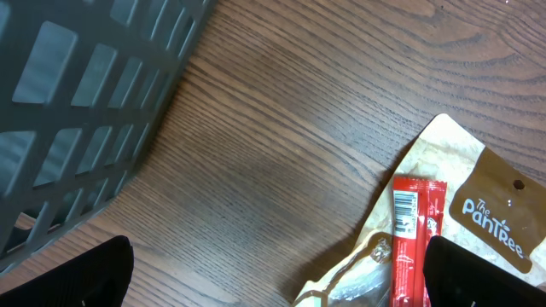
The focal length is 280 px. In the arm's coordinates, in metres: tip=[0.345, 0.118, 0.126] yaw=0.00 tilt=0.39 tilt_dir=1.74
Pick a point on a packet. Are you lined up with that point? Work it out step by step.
Packet: pixel (493, 224)
Where the gripper would land: (284, 184)
Gap right in the picture: about 0.151 m
Gap up in the picture: about -0.021 m
Picture right, in the arm's axes = (cos(yaw), sin(yaw)) = (cos(0.00), sin(0.00)) = (1.000, 0.000)
Picture up, in the arm's axes = (-sin(yaw), cos(yaw)) = (0.000, 1.000)
Move = gap right * picture right + gap up * picture up = 0.151 * (1.000, 0.000) + (-0.021) * (0.000, 1.000) = (0.151, -0.021) m
New position = tip + move = (0.345, 0.118) + (0.151, -0.021) = (0.496, 0.097) m
Distance to move = sqrt(0.151^2 + (-0.021)^2) = 0.152 m
Lined up (within 0.02 m)? 0.152 >= 0.02, so no
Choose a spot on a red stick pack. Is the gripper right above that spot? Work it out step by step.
Red stick pack: pixel (418, 193)
Where the gripper would land: (284, 184)
Gap right in the picture: about 0.095 m
Gap up in the picture: about 0.001 m
Picture right, in the arm's axes = (cos(yaw), sin(yaw)) = (cos(0.00), sin(0.00)) = (1.000, 0.000)
Picture up, in the arm's axes = (-sin(yaw), cos(yaw)) = (0.000, 1.000)
Move = gap right * picture right + gap up * picture up = 0.095 * (1.000, 0.000) + 0.001 * (0.000, 1.000) = (0.095, 0.001) m
New position = tip + move = (0.345, 0.118) + (0.095, 0.001) = (0.440, 0.119) m
Distance to move = sqrt(0.095^2 + 0.001^2) = 0.095 m
Lined up (within 0.02 m)? 0.095 >= 0.02, so no
